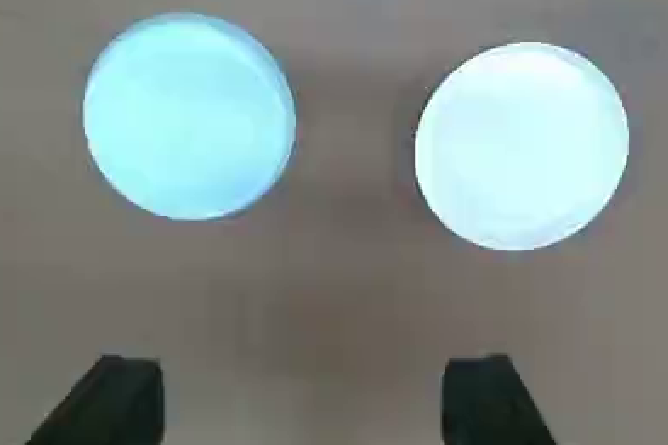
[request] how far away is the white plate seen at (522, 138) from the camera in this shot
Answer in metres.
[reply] Around 0.573 m.
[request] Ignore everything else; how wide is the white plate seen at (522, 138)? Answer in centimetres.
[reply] 18.3 cm or so.
